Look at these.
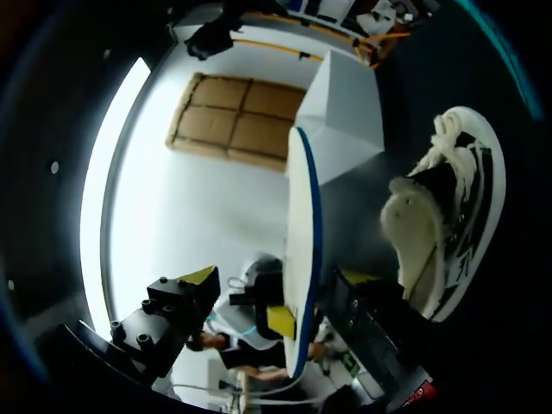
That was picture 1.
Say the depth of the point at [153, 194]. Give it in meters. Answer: 1.45 m
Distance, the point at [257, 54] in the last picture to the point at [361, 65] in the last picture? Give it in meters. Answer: 1.80 m
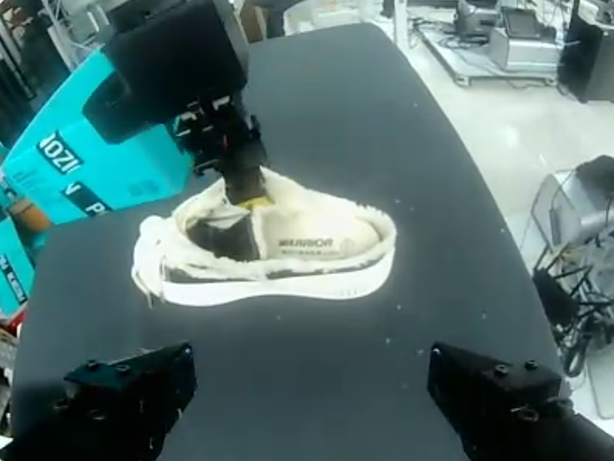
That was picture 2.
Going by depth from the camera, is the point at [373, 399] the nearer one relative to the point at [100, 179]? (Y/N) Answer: Y
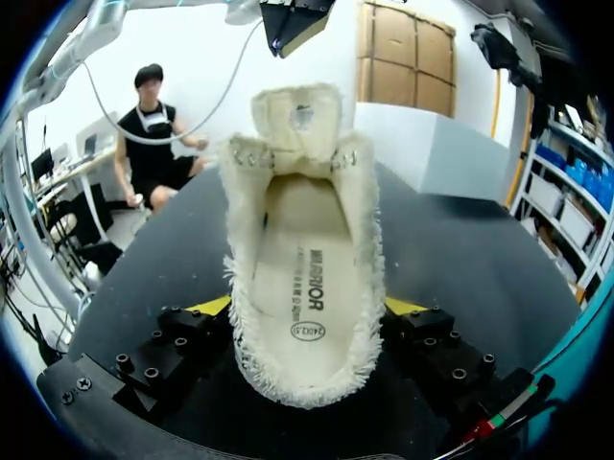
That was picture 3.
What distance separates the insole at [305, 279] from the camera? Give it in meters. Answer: 0.12 m
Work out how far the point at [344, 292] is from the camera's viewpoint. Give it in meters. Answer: 0.12 m
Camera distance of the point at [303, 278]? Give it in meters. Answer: 0.12 m
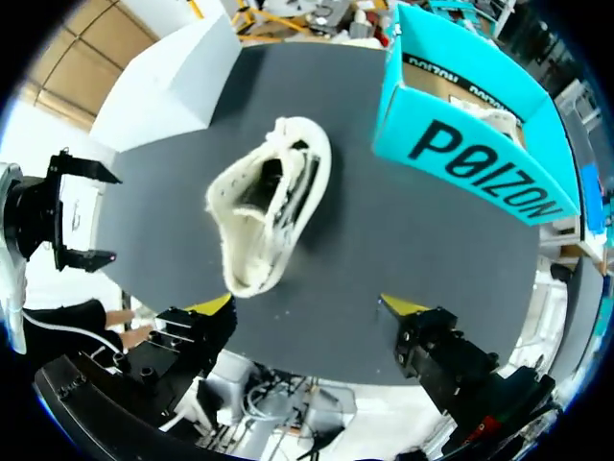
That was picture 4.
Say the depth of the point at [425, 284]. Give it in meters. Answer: 0.26 m
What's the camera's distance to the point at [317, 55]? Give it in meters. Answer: 0.33 m
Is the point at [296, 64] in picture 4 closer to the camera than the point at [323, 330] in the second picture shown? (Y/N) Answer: N
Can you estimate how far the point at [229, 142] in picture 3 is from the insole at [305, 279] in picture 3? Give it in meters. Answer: 0.09 m
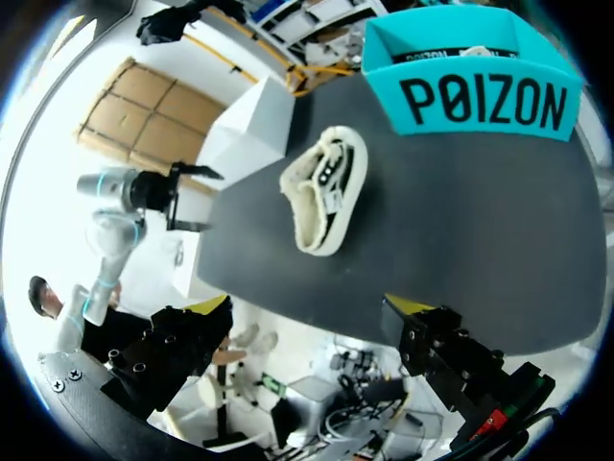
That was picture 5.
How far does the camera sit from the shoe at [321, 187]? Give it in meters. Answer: 0.31 m
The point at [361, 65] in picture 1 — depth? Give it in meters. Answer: 0.35 m
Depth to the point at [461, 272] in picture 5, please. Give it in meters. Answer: 0.22 m
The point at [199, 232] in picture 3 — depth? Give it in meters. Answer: 0.19 m
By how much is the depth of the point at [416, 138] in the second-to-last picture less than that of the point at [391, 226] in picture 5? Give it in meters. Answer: 0.10 m
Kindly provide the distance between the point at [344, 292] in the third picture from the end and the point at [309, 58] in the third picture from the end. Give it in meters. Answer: 1.56 m
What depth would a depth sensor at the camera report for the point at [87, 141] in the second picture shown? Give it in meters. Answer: 0.32 m
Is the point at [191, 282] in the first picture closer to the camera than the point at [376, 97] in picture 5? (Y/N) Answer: Y
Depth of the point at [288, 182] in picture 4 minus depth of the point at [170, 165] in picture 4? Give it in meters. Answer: -0.13 m
